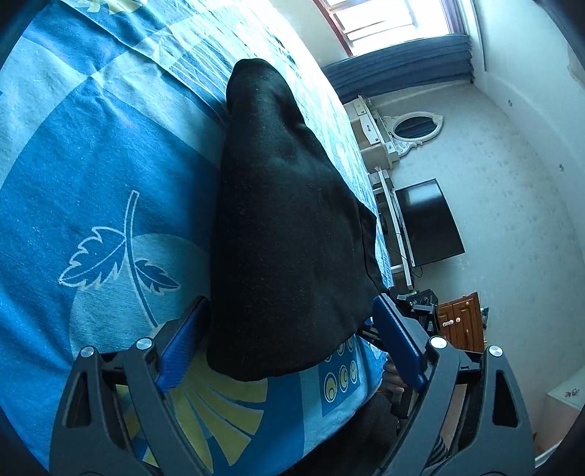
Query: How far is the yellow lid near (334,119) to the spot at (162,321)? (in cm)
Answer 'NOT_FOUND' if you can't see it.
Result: NOT_FOUND
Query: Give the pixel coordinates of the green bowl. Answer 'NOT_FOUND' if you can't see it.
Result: NOT_FOUND
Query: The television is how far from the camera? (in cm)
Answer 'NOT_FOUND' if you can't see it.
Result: 184.0
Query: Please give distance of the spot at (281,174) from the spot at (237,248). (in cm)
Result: 5.3
